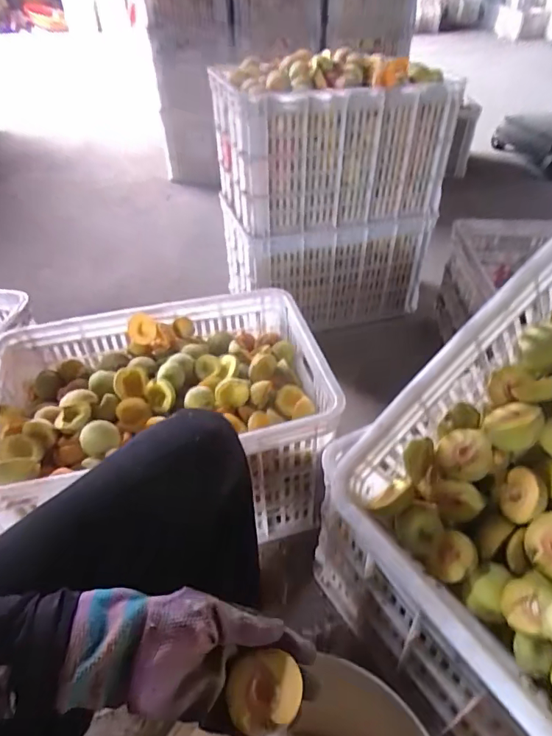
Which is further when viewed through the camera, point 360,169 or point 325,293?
point 325,293

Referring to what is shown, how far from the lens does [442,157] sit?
112.4 cm

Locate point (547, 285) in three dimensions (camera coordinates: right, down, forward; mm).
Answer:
(282, -85, 475)

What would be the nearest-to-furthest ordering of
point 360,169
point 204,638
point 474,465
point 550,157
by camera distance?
point 204,638
point 474,465
point 360,169
point 550,157

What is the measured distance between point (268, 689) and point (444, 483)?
0.263 metres

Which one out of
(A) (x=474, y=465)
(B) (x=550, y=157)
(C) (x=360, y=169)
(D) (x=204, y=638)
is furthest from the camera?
(B) (x=550, y=157)

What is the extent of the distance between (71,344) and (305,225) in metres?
0.594

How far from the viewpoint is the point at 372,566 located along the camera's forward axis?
54.0 centimetres

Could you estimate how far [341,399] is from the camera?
64.8 centimetres

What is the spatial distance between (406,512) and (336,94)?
0.865 m

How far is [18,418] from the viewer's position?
73.3 cm

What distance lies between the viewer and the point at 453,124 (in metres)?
1.077

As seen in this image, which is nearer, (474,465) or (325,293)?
(474,465)

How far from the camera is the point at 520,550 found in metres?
0.428

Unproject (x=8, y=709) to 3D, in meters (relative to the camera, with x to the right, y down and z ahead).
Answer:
(-0.167, 0.215, 0.279)

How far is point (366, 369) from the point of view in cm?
136.6

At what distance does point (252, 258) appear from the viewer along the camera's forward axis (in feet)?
3.829

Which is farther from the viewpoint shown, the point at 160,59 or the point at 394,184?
the point at 160,59

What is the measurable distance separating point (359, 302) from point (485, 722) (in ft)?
3.476

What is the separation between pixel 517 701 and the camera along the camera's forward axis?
312 mm

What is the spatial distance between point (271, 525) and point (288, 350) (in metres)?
0.318

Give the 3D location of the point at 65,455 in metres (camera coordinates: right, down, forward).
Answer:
(-0.309, 0.131, 0.680)

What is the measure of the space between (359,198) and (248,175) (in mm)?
274
